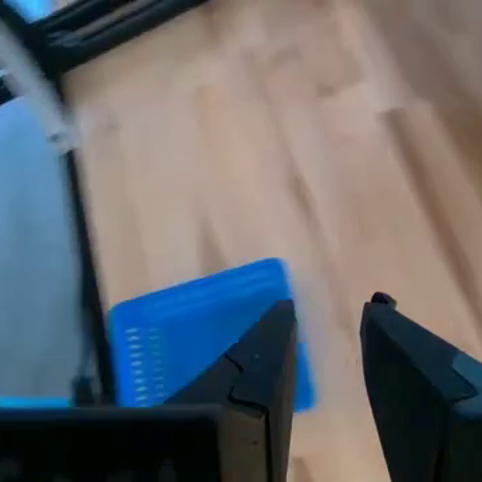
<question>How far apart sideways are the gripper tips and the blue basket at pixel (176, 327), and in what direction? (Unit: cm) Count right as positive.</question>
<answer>-11</answer>
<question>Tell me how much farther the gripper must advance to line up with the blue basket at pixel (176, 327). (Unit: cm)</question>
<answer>24</answer>
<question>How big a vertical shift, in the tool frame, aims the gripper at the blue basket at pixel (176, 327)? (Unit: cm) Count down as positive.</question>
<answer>15</answer>
